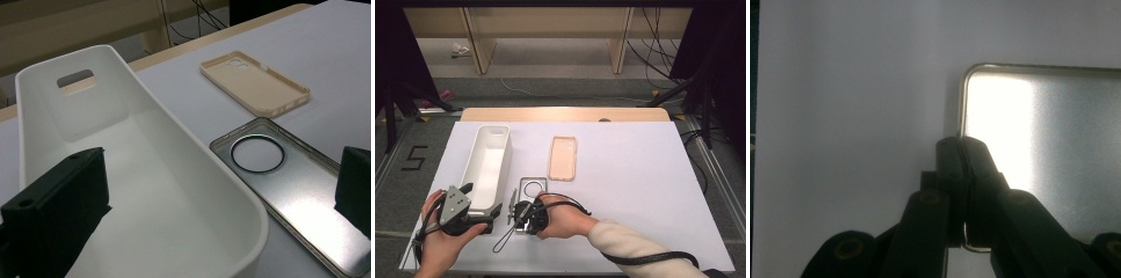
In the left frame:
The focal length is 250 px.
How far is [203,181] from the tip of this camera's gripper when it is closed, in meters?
0.054

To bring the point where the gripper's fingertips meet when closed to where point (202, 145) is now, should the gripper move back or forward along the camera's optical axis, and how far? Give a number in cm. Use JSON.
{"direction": "forward", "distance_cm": 2.8}

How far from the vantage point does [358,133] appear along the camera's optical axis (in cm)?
25.2

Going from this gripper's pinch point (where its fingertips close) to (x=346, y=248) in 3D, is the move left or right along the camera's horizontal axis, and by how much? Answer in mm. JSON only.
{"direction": "right", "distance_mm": 99}

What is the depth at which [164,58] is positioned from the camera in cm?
51.7

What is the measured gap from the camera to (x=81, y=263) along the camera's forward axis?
0.642 feet

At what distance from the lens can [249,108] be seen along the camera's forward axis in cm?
30.5

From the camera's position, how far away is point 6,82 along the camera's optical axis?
2149 millimetres

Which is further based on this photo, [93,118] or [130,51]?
[130,51]

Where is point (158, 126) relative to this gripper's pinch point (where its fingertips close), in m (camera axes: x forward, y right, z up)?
(0.098, -0.039, 0.018)

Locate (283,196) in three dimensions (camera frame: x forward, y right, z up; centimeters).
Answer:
(21.2, 8.5, -5.0)

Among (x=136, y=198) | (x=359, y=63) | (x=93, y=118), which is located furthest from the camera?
(x=359, y=63)

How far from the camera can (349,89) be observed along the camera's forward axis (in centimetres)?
31.0

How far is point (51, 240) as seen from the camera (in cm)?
6.5

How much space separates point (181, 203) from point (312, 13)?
0.540 metres

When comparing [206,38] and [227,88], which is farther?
[206,38]

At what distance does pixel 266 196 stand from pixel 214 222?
0.201 feet

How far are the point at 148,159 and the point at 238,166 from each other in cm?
9.4

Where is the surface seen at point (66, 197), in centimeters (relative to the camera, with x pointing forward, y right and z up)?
(7.1, -3.3, -1.6)

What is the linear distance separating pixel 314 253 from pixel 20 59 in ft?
5.694

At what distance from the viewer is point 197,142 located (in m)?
0.143

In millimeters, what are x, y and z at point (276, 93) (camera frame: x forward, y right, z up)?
(326, 121, 61)

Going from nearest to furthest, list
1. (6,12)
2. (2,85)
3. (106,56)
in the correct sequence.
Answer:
1. (106,56)
2. (6,12)
3. (2,85)

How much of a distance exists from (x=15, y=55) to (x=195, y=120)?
155.1 cm

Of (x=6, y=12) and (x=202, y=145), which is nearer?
(x=202, y=145)

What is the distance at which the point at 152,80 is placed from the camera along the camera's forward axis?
40.7 centimetres

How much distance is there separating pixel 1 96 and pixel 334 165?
87.02 inches
